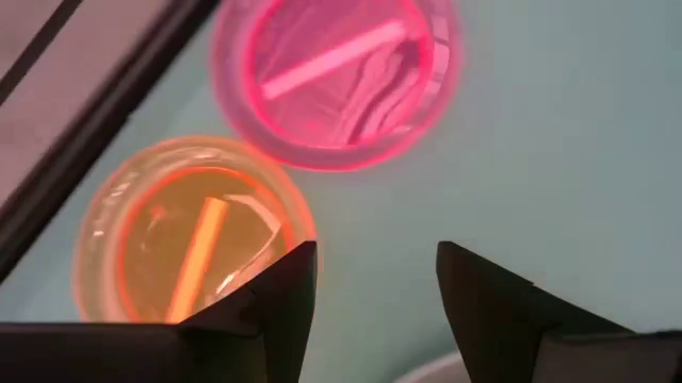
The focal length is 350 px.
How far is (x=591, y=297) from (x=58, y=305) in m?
0.323

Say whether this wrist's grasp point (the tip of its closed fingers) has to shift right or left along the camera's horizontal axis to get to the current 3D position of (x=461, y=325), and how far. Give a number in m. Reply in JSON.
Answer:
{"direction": "right", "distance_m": 0.020}

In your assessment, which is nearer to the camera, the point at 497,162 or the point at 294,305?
the point at 294,305

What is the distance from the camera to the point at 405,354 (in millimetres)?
192

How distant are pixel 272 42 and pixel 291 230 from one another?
120 millimetres

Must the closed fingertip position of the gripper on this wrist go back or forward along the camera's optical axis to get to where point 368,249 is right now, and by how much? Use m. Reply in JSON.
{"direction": "forward", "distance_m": 0.091}

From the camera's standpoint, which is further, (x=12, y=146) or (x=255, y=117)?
(x=12, y=146)

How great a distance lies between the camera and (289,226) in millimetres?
206

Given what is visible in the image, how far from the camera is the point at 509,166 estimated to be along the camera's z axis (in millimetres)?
195

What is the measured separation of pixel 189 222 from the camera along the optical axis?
0.214 metres

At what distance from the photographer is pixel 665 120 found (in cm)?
18.7

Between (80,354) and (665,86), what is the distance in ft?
0.875

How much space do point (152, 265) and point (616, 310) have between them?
26.7 cm

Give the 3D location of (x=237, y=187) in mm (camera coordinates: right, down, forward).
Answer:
(-66, -4, 212)

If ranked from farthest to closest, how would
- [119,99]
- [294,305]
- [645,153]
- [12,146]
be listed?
[12,146] → [119,99] → [645,153] → [294,305]

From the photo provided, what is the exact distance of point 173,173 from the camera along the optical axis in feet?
0.714

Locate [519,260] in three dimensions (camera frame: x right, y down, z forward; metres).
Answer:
(0.097, 0.036, 0.189)

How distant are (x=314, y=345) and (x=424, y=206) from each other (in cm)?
10.2

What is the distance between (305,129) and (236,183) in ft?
0.178

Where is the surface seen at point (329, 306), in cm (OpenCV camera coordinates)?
(-0.8, 6.5, 20.0)

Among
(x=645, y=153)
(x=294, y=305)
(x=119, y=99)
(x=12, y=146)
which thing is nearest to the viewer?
(x=294, y=305)

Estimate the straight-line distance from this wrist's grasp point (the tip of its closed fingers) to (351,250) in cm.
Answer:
9.4

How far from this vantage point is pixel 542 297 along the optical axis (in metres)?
0.069

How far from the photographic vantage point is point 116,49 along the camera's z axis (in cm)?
23.3

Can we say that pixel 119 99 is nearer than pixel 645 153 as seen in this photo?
No

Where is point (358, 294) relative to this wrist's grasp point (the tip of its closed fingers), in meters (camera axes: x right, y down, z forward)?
(-0.002, 0.038, 0.089)

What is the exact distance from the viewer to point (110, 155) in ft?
0.749
